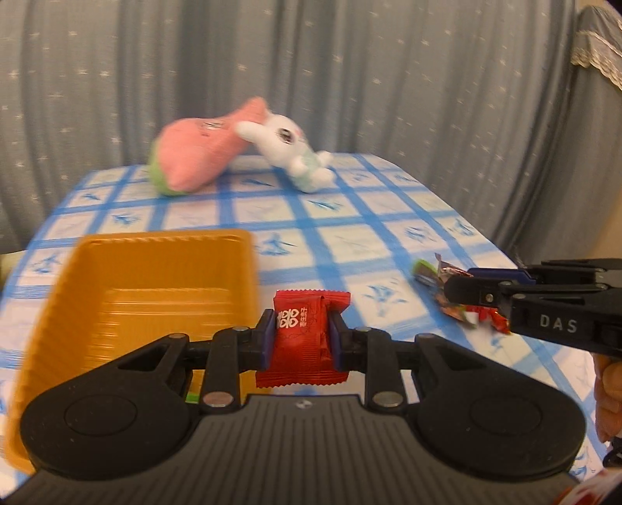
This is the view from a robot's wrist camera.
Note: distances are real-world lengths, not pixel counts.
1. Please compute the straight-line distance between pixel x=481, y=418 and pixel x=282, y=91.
around 0.740 m
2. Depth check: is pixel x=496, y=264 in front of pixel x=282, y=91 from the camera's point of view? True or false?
true
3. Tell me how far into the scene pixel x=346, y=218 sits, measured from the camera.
around 0.479 m
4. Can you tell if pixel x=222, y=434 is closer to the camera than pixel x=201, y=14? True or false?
true
